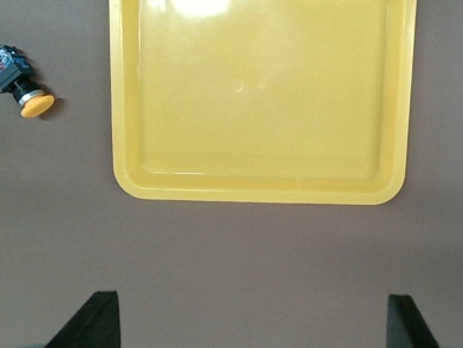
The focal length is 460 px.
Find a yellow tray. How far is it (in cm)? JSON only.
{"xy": [262, 73], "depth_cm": 53.3}
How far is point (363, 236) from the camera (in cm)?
56.2
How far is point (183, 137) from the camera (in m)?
0.543
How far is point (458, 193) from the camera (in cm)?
55.5
